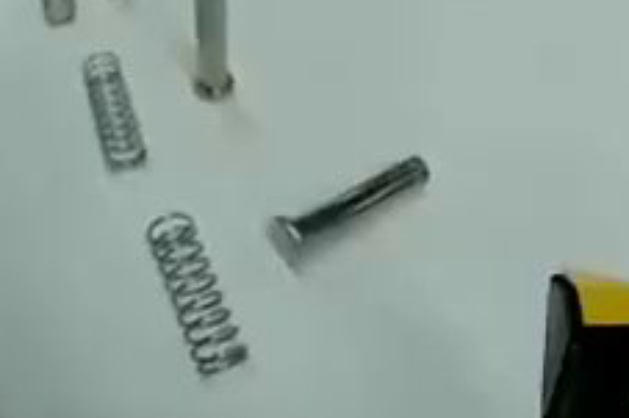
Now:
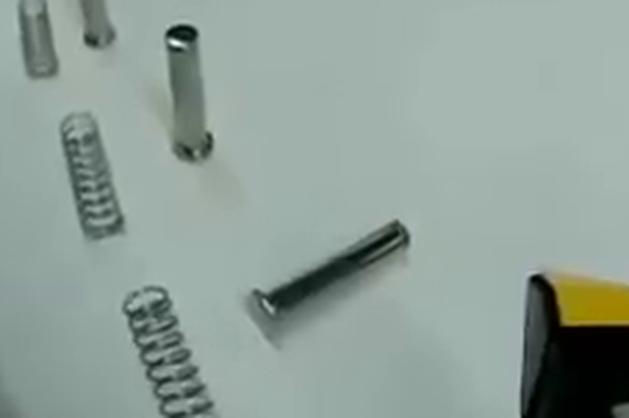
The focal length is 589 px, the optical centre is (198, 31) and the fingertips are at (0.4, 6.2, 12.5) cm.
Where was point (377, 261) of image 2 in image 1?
[397, 193]
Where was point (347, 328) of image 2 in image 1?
[367, 259]
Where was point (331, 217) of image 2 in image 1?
[349, 153]
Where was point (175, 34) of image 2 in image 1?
out of view
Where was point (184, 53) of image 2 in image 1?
out of view
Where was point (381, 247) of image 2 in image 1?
[400, 180]
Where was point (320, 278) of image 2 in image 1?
[342, 207]
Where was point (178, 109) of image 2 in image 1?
[202, 47]
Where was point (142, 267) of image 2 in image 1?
[165, 197]
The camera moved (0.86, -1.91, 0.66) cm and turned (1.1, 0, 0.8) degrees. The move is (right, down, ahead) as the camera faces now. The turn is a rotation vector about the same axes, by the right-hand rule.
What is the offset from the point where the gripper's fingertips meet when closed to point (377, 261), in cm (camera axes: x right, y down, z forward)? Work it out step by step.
In image 1: (397, 193)
Lens distortion: too large to triangulate
Estimated depth ≈ 18.5 cm
Right of the camera ≈ 6.2 cm
Down from the camera ≈ 7.9 cm
From the fingertips = (right, down, depth) − fingertips = (6.2, 7.9, 18.5) − (0.4, 6.2, 12.5) = (5.8, 1.7, 6.0) cm
Would closing now pinch that exact spot? no
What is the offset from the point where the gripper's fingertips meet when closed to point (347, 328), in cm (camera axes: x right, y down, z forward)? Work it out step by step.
In image 1: (367, 259)
Lens distortion: too large to triangulate
Estimated depth ≈ 16.7 cm
Right of the camera ≈ 4.8 cm
Down from the camera ≈ 9.5 cm
From the fingertips = (right, down, depth) − fingertips = (4.8, 9.5, 16.7) − (0.4, 6.2, 12.5) = (4.4, 3.3, 4.2) cm
Would closing now pinch that exact spot? no
